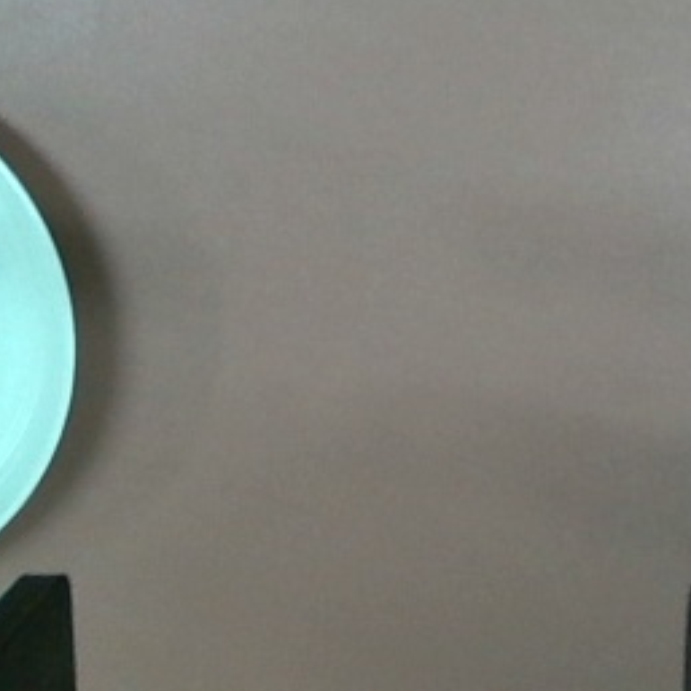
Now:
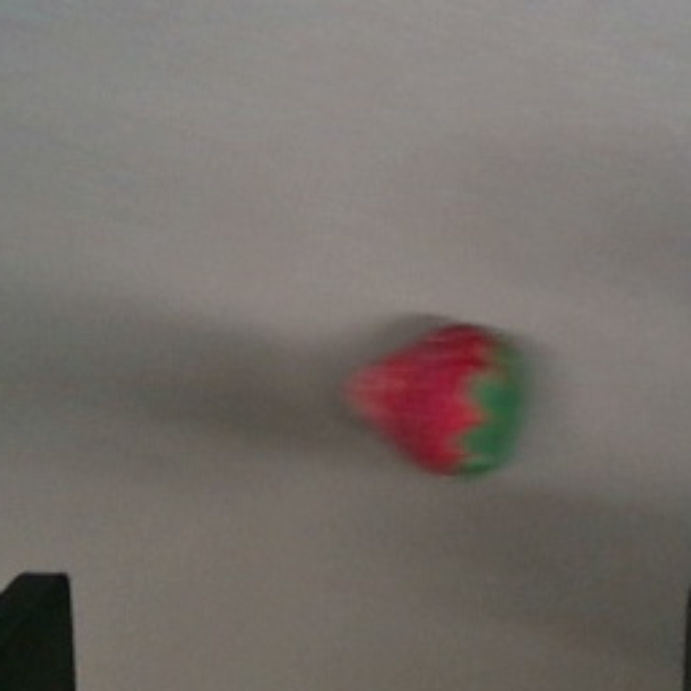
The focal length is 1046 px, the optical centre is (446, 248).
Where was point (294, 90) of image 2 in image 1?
[648, 451]
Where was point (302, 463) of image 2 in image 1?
[635, 647]
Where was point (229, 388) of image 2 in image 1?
[599, 606]
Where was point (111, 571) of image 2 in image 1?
out of view
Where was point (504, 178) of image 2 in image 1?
out of view
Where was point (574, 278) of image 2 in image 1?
out of view
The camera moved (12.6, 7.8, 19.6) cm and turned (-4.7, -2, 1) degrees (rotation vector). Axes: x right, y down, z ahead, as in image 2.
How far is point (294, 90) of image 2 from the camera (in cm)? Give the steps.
In image 1: (648, 451)
Lens distortion: small
Without the rotation = (648, 451) rotated by (4.7, 2, -1) degrees = (686, 360)
Disparity in x = 686 − 294 = 392 px
Pixels from centre = 686 − 446 = 240 px
Depth = (focal length × move right − pixels from centre × move ahead) / disparity = (1046 × 12.6 − 240 × 19.6) / 392 = (13179.6 − 4704) / 392 = 8475.6 / 392 = 21.6 cm
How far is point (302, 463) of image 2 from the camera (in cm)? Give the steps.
In image 1: (635, 647)
Lens distortion: small
Without the rotation = (635, 647) rotated by (4.7, 2, -1) degrees = (673, 550)
Disparity in x = 673 − 302 = 371 px
Pixels from centre = 673 − 446 = 227 px
Depth = (focal length × move right − pixels from centre × move ahead) / disparity = (1046 × 12.6 − 227 × 19.6) / 371 = (13179.6 − 4449.2) / 371 = 8730.4 / 371 = 23.5 cm
